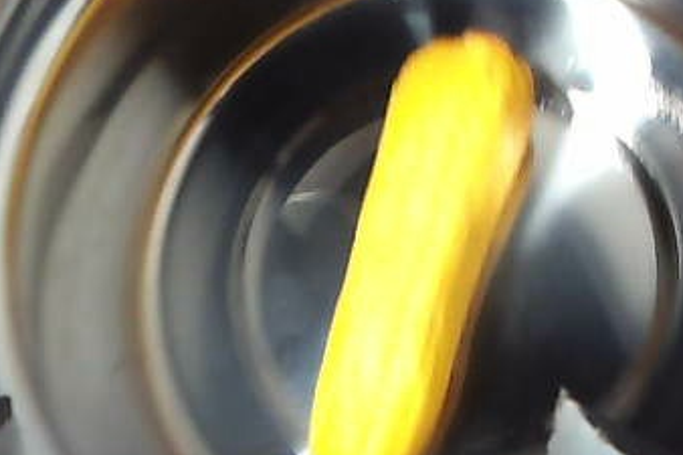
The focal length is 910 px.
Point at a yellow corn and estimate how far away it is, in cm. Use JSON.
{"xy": [425, 267], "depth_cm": 23.8}
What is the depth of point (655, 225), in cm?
28.0
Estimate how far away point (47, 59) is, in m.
0.256
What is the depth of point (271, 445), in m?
0.289
